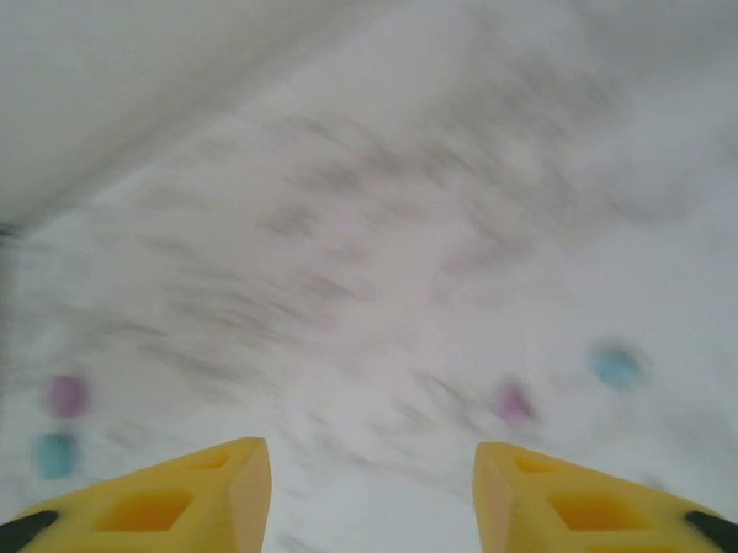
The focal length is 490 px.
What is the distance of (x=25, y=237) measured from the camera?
757 millimetres

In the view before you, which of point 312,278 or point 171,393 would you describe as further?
point 171,393

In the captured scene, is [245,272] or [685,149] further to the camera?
[245,272]

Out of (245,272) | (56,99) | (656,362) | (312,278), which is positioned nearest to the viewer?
(656,362)

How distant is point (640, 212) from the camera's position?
0.292 m

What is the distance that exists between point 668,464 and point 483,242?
0.172m

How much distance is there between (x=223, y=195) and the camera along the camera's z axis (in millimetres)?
510

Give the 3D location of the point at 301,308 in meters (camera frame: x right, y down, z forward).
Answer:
(-0.059, 0.028, 0.425)

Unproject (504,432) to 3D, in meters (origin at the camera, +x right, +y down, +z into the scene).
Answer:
(0.087, 0.101, 0.313)

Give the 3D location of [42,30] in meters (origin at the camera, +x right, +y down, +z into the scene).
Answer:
(-0.310, -0.234, 0.457)

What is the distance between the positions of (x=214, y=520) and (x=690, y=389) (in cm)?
28.1

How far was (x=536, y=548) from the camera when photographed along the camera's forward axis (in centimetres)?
6.1

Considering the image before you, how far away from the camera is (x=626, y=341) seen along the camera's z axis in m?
0.284

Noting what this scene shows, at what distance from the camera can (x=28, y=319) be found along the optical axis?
0.701 m

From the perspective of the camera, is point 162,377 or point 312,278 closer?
point 312,278

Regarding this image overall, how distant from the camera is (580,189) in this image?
31.4 cm

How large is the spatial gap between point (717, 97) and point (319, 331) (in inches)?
12.39

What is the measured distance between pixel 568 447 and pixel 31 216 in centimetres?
84.7

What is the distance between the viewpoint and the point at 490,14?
14.71 inches

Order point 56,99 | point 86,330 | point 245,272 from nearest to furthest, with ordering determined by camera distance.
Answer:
point 245,272 → point 56,99 → point 86,330

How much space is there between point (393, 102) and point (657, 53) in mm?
193

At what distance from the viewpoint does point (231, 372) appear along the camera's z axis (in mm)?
457

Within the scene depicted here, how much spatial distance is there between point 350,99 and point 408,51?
2.55 inches
